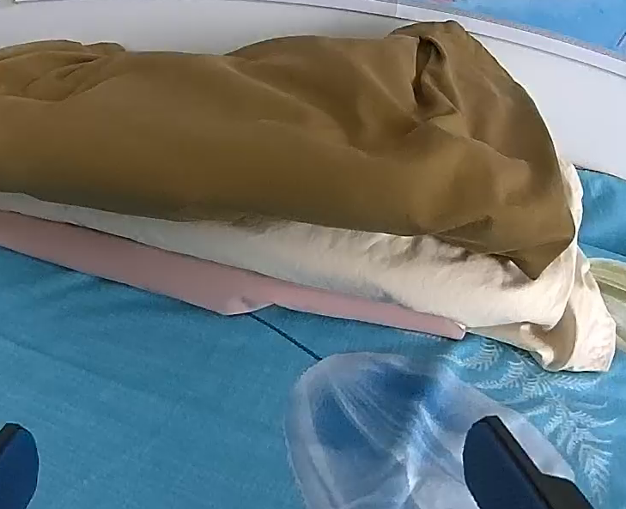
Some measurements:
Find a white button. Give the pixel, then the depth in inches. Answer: Not in the image
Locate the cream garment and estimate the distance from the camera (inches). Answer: x=462, y=279, 11.3 inches
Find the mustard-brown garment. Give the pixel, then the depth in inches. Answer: x=247, y=142, 12.2 inches
